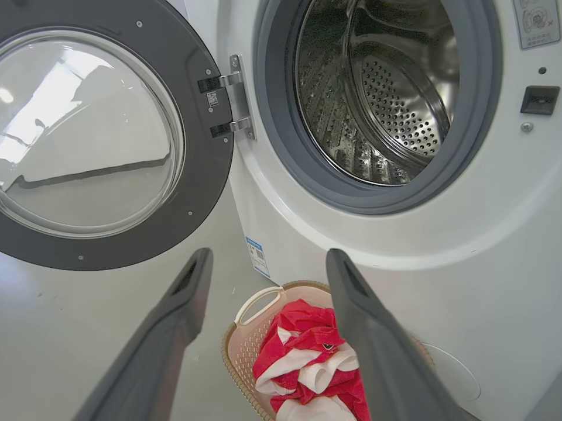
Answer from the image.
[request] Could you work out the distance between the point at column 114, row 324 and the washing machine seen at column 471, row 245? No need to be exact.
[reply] 844 millimetres
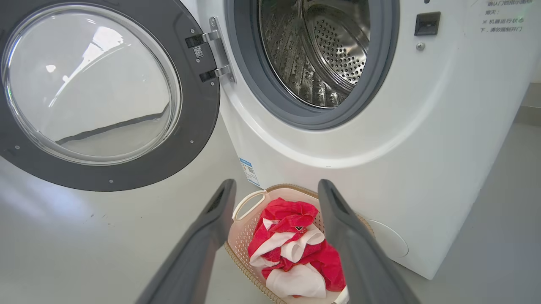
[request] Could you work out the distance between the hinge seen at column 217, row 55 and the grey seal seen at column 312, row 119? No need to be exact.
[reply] 274 millimetres
